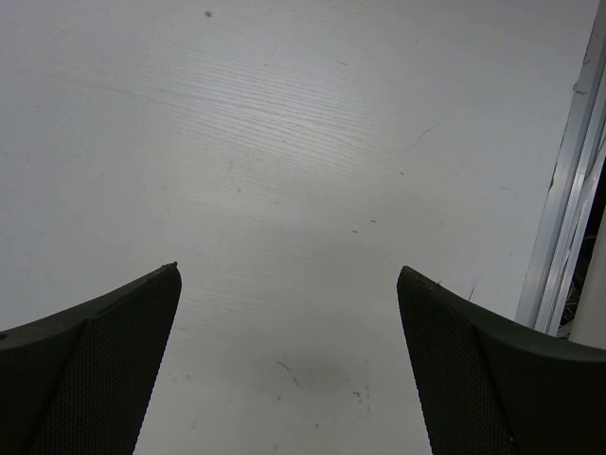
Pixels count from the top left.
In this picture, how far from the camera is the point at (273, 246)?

About 38.7 centimeters.

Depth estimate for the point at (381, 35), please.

Roughly 37.5 centimeters.

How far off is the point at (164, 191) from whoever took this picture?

I'd estimate 38.3 centimeters.

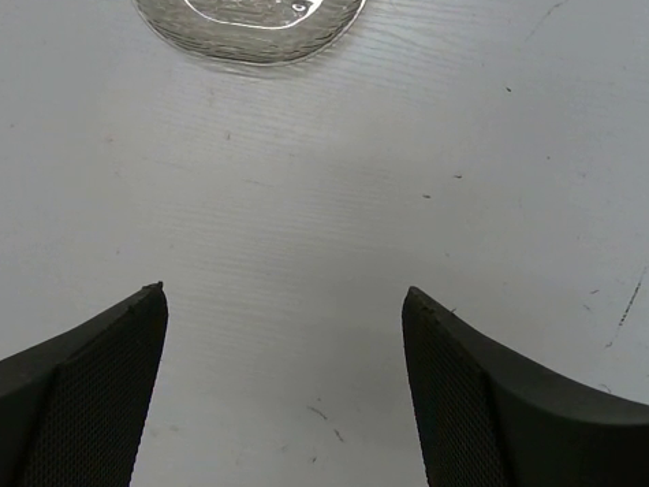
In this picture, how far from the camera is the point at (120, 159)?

About 33.6 centimeters.

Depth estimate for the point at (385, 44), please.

Roughly 31.3 centimeters.

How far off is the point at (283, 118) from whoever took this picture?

I'd estimate 32.5 centimeters.

